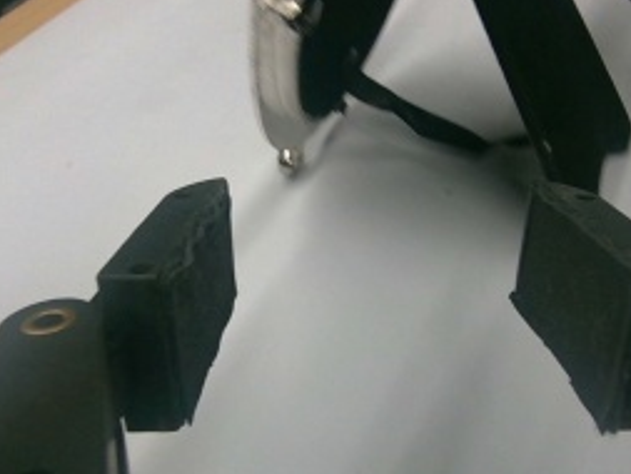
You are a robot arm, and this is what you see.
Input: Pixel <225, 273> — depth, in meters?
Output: ~0.103 m
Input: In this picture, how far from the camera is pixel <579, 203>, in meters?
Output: ~0.095 m
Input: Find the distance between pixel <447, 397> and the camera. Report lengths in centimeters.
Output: ~15.1 cm
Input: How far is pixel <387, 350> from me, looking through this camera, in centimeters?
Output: ~16.4 cm
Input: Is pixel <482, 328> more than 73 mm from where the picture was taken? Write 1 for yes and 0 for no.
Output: 1
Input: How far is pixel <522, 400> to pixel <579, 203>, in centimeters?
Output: ~7.3 cm
